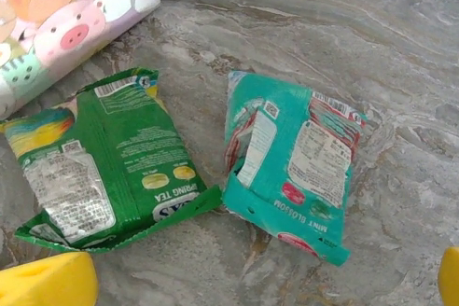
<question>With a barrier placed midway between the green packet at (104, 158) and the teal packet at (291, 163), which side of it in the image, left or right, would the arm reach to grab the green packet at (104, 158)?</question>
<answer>left</answer>
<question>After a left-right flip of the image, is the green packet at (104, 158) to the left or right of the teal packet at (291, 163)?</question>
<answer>right</answer>
